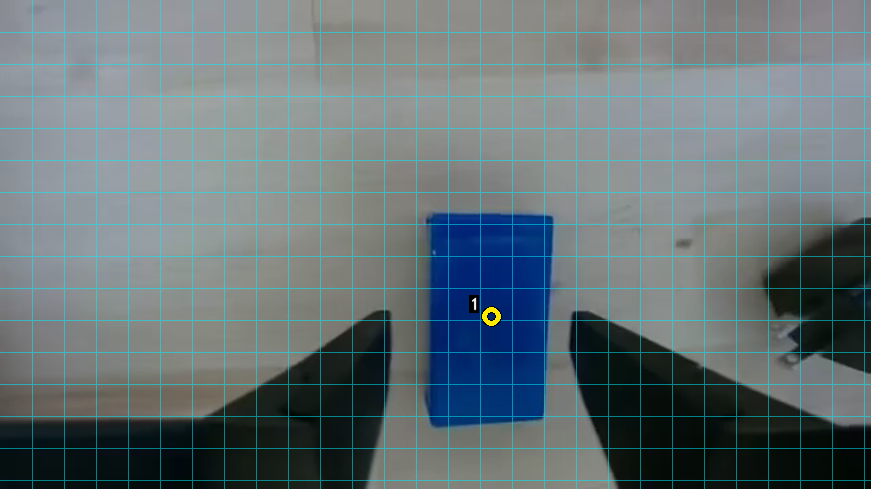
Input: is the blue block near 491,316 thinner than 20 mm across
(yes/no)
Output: No.
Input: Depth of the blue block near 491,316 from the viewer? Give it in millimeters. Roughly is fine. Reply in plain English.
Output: The blue block near 491,316 sits 112 mm from the camera.
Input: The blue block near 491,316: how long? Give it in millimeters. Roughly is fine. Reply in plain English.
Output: The maximum extent of the blue block near 491,316 is roughly 56 mm.
